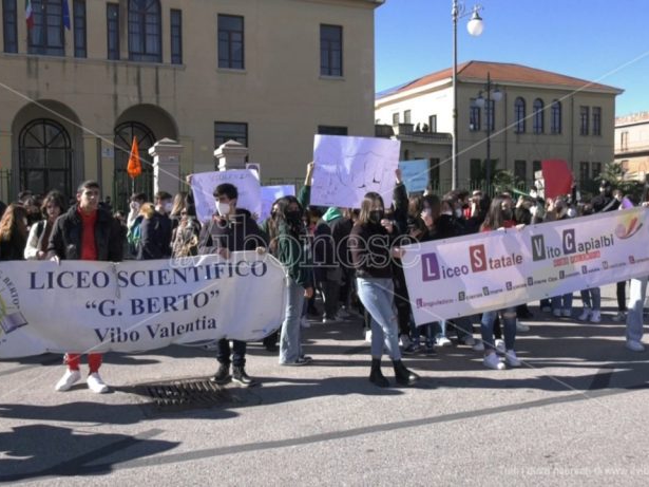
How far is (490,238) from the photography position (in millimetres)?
7332

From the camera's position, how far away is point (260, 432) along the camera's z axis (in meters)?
5.13

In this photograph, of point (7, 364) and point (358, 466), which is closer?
point (358, 466)

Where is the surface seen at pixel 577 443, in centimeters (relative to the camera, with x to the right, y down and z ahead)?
(185, 146, 486)

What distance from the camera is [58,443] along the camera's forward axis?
490cm

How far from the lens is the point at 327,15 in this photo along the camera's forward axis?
2911 centimetres

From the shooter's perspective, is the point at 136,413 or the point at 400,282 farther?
the point at 400,282

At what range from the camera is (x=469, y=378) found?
6.79m

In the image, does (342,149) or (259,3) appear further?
(259,3)

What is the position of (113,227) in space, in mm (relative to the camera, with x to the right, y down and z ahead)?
(-2131, -160, 6504)

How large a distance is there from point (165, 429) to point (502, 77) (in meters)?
50.9

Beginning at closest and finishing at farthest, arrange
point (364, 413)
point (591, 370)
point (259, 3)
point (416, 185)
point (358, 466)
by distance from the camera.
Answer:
point (358, 466), point (364, 413), point (591, 370), point (416, 185), point (259, 3)

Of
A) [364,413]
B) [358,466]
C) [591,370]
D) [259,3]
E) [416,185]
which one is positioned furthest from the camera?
[259,3]

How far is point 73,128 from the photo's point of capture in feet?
85.1

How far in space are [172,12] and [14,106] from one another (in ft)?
23.8

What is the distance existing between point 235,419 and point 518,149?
49099mm

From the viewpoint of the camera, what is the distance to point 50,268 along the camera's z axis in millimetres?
6016

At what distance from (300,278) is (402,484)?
130 inches

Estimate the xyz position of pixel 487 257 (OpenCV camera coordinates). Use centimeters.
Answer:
(180, 15, 731)

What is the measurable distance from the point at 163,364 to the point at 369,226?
293cm

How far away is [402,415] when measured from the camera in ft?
18.2

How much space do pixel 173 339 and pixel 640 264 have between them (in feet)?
18.2

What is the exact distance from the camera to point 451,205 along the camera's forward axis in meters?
10.1
